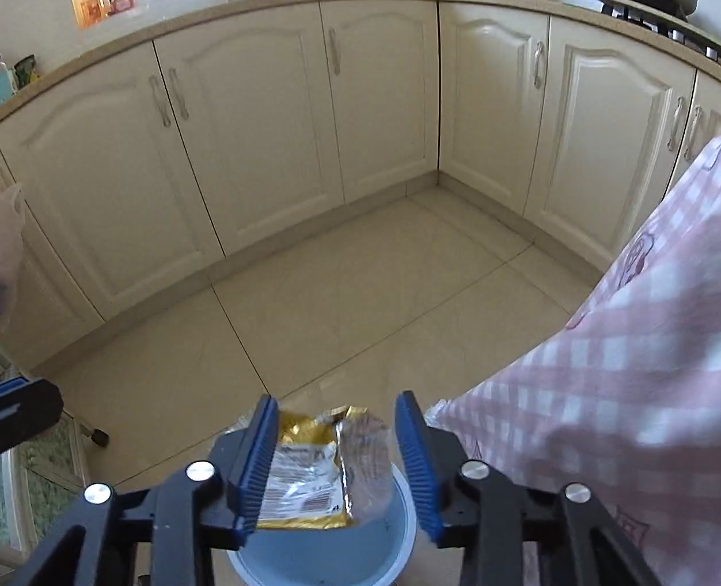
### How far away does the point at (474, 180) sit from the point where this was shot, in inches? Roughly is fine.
47 in.

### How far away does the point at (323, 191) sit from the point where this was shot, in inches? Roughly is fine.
43 in.

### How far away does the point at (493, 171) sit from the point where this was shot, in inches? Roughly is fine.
43 in.

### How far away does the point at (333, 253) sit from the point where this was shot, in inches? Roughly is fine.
44 in.

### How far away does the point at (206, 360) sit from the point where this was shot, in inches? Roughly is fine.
33 in.

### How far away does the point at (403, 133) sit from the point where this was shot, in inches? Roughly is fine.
44 in.

